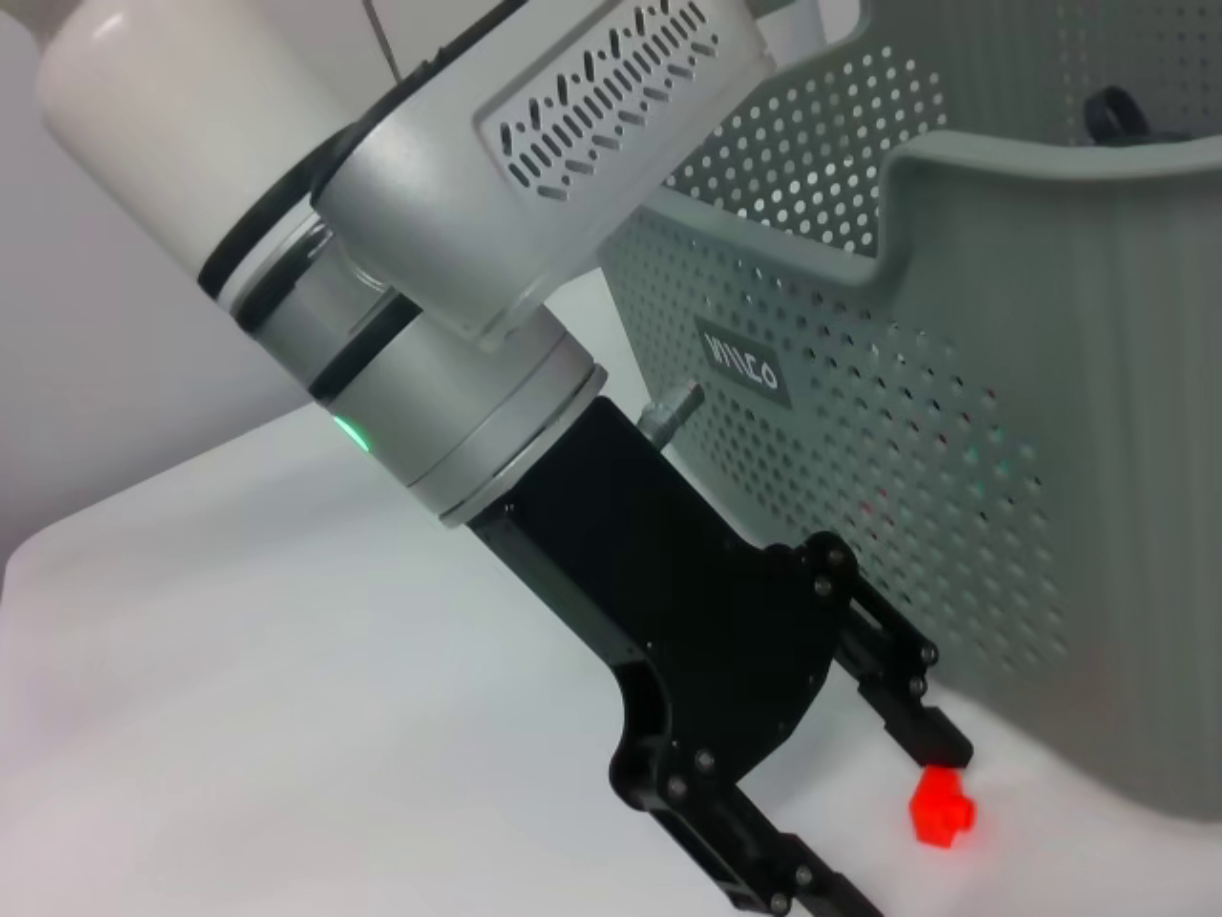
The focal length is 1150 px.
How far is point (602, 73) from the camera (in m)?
0.22
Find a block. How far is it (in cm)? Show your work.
Location: (938, 809)
Edges: (943, 768), (943, 847)
Size in the image = 847 - 768 = 79 px
Actual size ≈ 2.1 cm
Depth = focal length · actual size / size in the image = 1150 · 2.1 / 79 = 30.6 cm
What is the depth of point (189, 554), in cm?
60.7
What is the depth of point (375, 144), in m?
0.21
